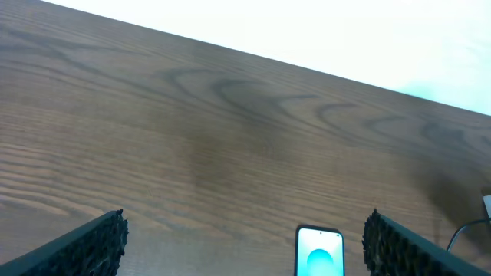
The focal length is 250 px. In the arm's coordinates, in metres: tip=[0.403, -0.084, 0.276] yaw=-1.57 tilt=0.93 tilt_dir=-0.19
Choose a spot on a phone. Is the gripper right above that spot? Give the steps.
Phone: pixel (319, 244)
Going straight down, the gripper lands at: (196, 249)
Error right in the image ~ 0.182 m
Error up in the image ~ 0.009 m
Image right, in the arm's axes = (cos(yaw), sin(yaw)) = (cos(-1.57), sin(-1.57)) = (0.001, -1.000)
Image up, in the arm's axes = (-sin(yaw), cos(yaw)) = (1.000, 0.001)
Move = error right * image right + error up * image up = 0.182 * (0.001, -1.000) + 0.009 * (1.000, 0.001) = (0.009, -0.182) m
New position = tip + move = (0.403, -0.084) + (0.009, -0.182) = (0.412, -0.266) m
Distance to move = sqrt(0.009**2 + (-0.182)**2) = 0.182 m
Lined up (within 0.02 m)? 0.182 >= 0.02, so no
